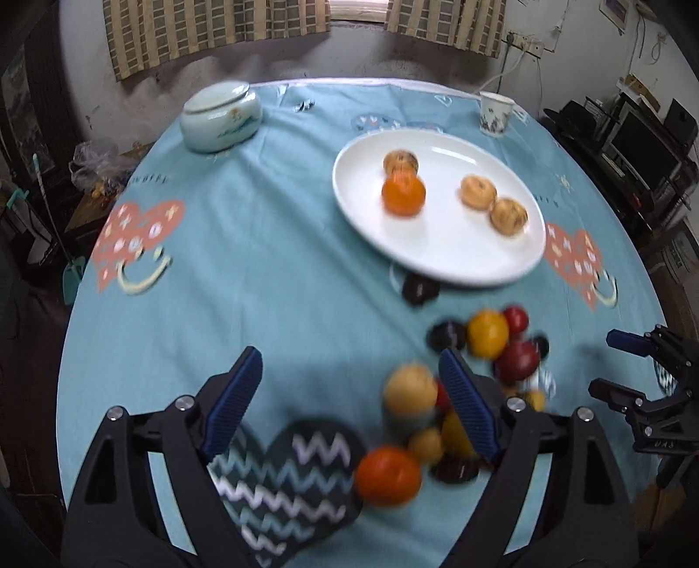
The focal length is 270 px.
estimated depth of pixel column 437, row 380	7 inches
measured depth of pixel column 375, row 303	9 inches
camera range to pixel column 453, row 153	13 inches
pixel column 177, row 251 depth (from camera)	9 inches
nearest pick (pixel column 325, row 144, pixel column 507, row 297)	Pixel column 507, row 297
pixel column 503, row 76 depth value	31 inches
